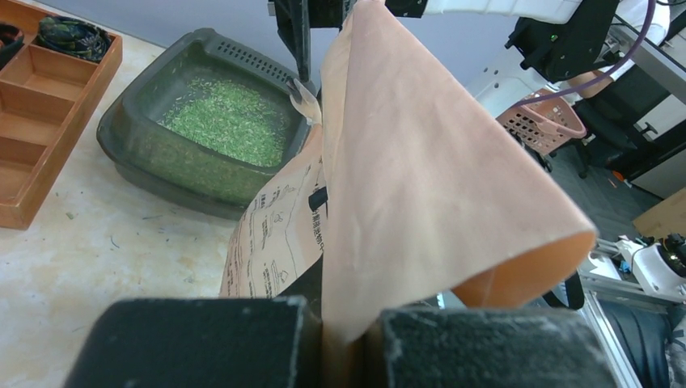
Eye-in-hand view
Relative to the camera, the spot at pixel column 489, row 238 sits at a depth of 7.0 centimeters.
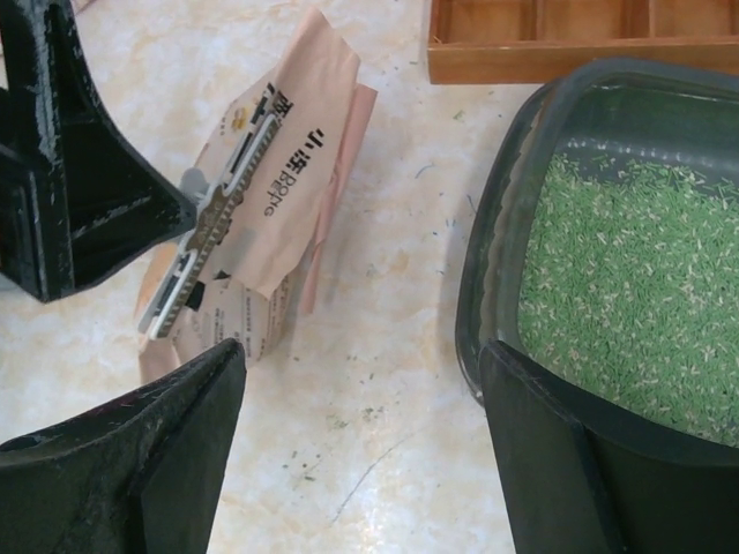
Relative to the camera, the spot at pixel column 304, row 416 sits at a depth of 40.8 centimeters.
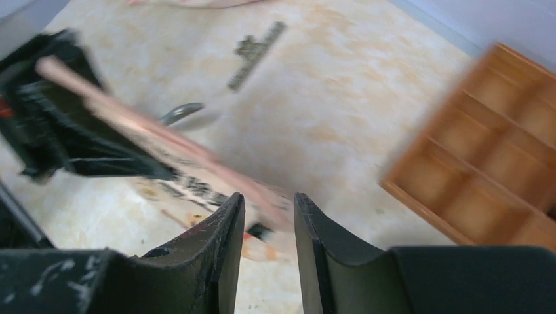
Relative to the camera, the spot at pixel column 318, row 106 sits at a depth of 46.8 centimeters.
